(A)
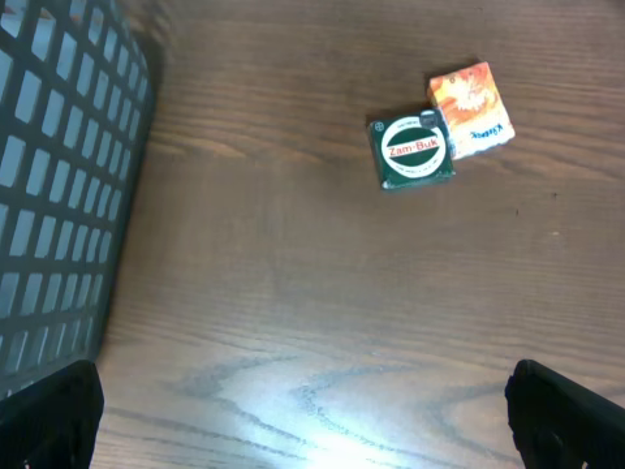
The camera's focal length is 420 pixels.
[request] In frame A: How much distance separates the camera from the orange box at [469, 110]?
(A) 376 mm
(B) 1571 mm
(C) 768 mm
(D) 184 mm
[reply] (A)
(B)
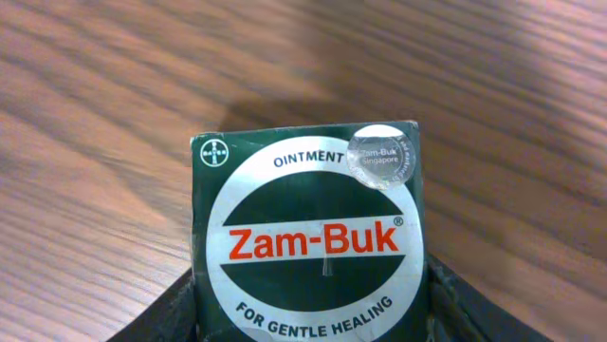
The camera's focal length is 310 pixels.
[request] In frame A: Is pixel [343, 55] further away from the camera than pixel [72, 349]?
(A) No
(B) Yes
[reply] (B)
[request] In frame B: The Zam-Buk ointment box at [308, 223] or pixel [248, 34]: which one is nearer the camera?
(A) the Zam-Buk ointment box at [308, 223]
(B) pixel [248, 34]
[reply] (A)
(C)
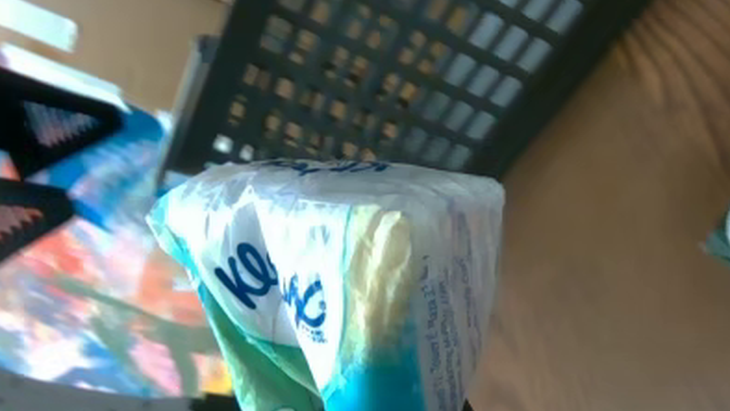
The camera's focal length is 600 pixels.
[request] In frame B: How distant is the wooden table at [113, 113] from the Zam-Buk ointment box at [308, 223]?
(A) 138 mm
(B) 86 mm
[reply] (B)
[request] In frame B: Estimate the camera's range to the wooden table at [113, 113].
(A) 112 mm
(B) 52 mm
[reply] (A)
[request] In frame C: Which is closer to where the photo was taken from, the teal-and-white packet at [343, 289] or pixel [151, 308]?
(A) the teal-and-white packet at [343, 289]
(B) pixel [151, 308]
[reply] (A)
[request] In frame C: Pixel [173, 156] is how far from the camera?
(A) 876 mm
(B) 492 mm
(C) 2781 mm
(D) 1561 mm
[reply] (B)
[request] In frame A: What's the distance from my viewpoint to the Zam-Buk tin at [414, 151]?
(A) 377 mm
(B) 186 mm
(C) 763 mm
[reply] (A)
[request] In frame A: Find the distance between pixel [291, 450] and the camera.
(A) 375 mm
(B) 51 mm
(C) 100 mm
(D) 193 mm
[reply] (A)
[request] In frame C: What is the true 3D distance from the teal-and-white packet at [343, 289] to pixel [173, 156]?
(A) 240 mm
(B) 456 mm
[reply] (B)
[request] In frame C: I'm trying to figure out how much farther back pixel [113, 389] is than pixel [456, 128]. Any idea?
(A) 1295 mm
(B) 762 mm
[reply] (B)
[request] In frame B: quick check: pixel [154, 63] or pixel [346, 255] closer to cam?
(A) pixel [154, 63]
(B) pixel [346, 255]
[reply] (B)
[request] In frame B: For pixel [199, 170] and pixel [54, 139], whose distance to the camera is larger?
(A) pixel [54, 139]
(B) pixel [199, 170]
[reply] (A)
